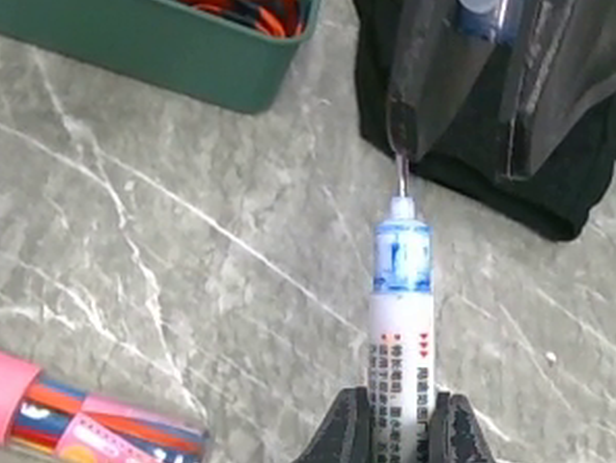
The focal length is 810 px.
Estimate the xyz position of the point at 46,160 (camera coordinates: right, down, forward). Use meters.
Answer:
(-0.161, -0.042, 0.552)

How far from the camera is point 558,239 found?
0.633m

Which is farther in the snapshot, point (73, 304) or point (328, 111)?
point (328, 111)

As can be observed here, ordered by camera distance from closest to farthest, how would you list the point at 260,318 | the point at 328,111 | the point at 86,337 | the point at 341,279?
the point at 86,337 → the point at 260,318 → the point at 341,279 → the point at 328,111

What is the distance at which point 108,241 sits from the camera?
0.530 metres

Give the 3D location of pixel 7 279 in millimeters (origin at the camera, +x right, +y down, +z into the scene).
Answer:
(-169, 29, 498)

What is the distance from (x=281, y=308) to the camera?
0.537 metres

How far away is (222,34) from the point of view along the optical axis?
0.554 metres

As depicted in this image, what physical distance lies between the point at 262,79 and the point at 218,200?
9.0 centimetres

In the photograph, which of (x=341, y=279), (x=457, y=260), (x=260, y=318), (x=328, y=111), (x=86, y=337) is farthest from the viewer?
(x=328, y=111)

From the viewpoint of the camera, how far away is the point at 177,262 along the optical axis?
1.754 feet

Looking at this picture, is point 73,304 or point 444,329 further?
point 444,329

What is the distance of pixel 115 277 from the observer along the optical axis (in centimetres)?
51.7

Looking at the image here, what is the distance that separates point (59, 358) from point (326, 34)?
0.356 meters

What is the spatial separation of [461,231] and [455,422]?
50.9 cm

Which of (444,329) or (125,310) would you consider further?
(444,329)

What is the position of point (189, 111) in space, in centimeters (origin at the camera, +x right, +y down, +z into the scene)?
(-8.1, -8.3, 60.8)

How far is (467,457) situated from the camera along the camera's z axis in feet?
0.338

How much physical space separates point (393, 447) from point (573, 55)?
6.7 centimetres

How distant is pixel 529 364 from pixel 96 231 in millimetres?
305

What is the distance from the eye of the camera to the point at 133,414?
429mm

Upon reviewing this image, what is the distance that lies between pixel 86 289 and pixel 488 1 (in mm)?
423

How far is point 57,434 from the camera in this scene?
41.8 cm
